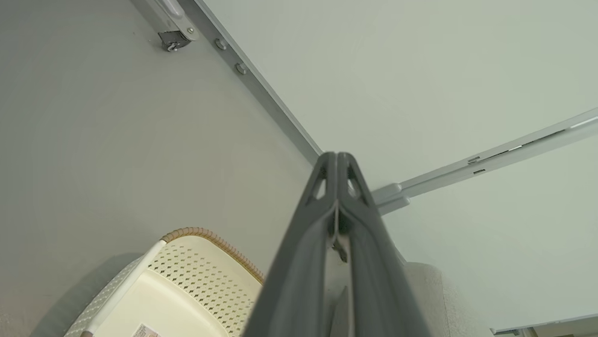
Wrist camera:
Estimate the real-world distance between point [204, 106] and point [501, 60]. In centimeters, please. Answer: 74.1
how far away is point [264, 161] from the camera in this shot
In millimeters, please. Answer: 851
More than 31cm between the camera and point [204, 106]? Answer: yes
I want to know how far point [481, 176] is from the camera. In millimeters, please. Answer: 875
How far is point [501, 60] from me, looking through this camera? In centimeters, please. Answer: 65.5
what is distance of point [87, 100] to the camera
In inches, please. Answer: 21.2
